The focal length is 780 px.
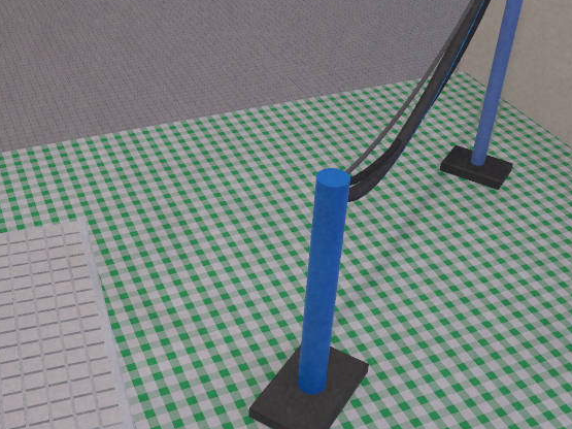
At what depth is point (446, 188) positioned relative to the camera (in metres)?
0.986

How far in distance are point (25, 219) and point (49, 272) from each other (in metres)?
0.121

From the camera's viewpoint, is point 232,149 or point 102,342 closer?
point 102,342

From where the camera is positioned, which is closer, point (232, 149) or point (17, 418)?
point (17, 418)

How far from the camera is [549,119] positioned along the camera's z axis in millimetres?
1109

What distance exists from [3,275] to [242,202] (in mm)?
289

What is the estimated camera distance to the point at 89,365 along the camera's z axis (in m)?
0.699

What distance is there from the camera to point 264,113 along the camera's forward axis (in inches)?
43.87

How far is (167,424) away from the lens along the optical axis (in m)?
0.670

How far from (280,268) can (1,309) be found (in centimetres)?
28.6

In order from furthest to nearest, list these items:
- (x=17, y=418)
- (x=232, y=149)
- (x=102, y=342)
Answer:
1. (x=232, y=149)
2. (x=102, y=342)
3. (x=17, y=418)

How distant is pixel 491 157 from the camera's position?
40.27 inches

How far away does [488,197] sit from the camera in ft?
3.196

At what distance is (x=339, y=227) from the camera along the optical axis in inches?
22.87

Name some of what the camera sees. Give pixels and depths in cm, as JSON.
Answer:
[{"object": "keyboard", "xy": [39, 350], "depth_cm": 70.6}]

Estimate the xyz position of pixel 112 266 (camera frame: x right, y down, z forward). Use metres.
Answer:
(-0.184, 0.055, 0.830)

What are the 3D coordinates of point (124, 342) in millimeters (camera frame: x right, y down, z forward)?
(-154, 122, 743)

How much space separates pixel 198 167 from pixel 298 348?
0.343 m
